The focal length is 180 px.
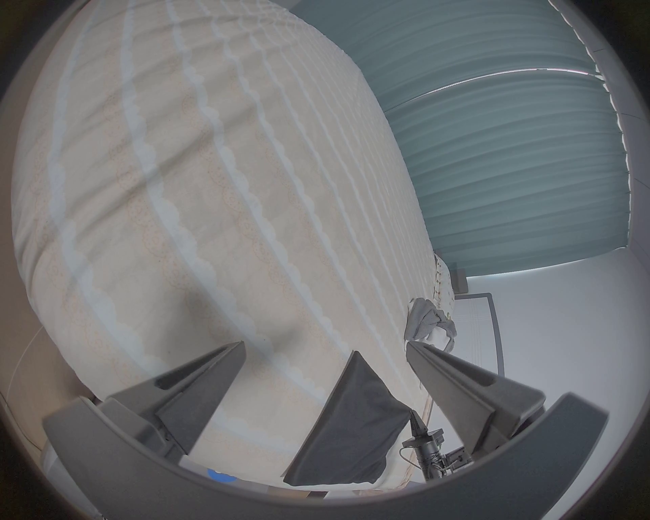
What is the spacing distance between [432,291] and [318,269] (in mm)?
985

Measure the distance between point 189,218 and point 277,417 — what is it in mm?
208

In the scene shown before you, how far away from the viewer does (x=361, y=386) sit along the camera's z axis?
0.244 m

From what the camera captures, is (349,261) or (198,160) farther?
(349,261)

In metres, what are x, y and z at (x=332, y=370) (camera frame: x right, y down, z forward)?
(0.013, 0.152, 0.220)

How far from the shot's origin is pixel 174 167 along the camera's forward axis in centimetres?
10.7

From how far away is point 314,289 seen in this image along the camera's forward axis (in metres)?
0.217

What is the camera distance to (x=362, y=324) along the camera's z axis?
0.293 m

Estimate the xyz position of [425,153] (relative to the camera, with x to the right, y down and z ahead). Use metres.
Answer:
(0.822, -0.862, 1.161)

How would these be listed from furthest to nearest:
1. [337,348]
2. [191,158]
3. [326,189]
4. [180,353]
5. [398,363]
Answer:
[398,363], [326,189], [337,348], [191,158], [180,353]

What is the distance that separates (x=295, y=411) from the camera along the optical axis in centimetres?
16.1

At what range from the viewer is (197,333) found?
4.34 inches

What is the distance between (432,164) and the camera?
1180 millimetres

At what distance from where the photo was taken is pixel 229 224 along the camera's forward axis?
5.69 inches

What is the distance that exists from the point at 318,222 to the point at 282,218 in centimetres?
6.2

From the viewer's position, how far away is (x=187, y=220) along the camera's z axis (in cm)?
11.6

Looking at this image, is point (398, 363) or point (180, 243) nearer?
point (180, 243)

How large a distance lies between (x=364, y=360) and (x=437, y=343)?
1.134ft

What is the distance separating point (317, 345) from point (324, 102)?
0.471 metres

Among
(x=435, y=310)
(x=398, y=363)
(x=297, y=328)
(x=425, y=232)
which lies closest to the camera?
(x=297, y=328)

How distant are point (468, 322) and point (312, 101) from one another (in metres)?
1.578

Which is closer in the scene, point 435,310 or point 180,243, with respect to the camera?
point 180,243

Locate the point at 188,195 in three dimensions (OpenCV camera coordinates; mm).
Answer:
(-110, -53, 117)
